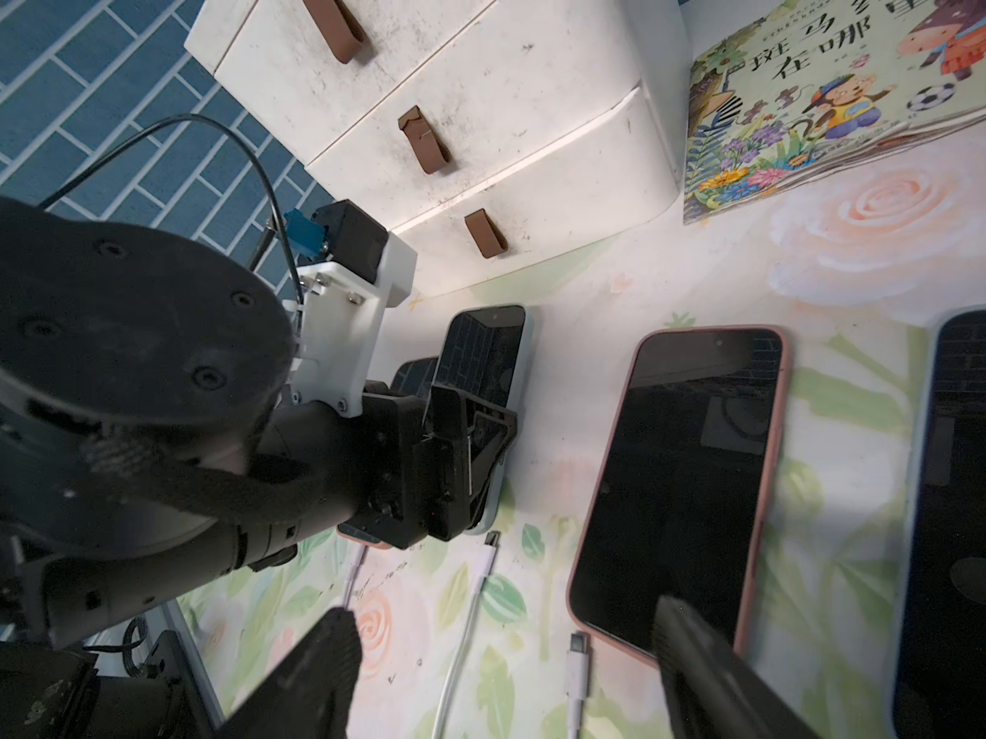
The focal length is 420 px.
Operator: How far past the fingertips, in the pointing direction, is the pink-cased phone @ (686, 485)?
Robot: I'd say 9.0 centimetres.
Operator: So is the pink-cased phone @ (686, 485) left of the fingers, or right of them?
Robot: Right, as far as I can tell.
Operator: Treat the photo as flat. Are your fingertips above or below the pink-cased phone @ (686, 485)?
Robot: In the photo, the fingertips are below the pink-cased phone @ (686, 485).
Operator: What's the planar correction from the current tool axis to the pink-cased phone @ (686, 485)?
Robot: It's 8.6 centimetres to the right and 3.6 centimetres down.
